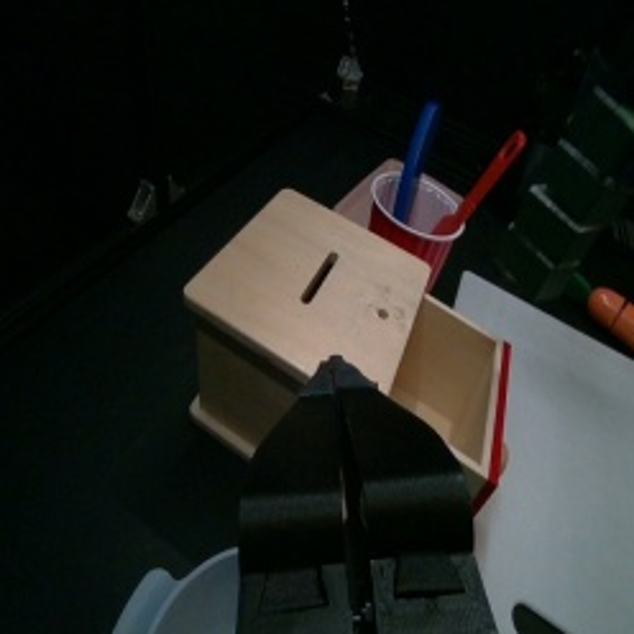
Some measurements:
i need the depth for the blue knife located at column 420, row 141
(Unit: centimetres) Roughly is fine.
36 cm
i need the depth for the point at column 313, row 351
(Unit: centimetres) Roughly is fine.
22 cm
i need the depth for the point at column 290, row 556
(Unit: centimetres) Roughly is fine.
7 cm
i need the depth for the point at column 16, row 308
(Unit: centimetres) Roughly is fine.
32 cm
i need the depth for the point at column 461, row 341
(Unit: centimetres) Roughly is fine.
29 cm
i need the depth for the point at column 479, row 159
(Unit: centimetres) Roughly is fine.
70 cm
